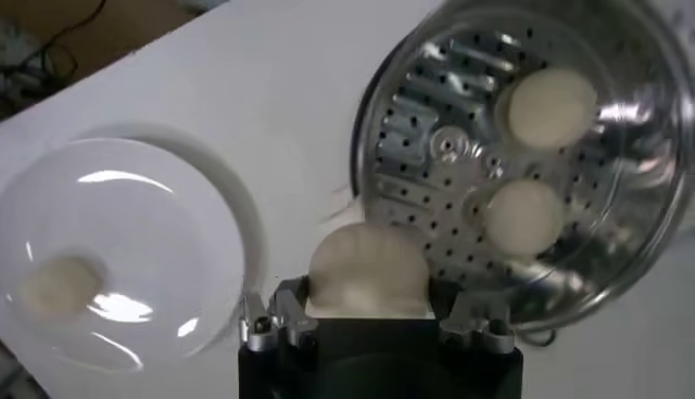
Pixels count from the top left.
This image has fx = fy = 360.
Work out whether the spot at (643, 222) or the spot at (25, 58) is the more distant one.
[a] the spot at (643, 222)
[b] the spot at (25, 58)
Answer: b
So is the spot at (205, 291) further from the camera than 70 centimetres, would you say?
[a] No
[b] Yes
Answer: a
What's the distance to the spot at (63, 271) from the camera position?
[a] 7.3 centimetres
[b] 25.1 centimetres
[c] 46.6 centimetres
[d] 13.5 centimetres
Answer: c
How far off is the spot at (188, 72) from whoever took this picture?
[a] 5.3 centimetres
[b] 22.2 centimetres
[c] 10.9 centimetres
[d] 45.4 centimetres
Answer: d
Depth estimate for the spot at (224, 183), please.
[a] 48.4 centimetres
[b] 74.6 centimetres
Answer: a
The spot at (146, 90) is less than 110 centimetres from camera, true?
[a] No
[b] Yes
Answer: b
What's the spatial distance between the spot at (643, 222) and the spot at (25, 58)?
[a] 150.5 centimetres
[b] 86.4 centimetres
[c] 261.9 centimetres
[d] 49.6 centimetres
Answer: a
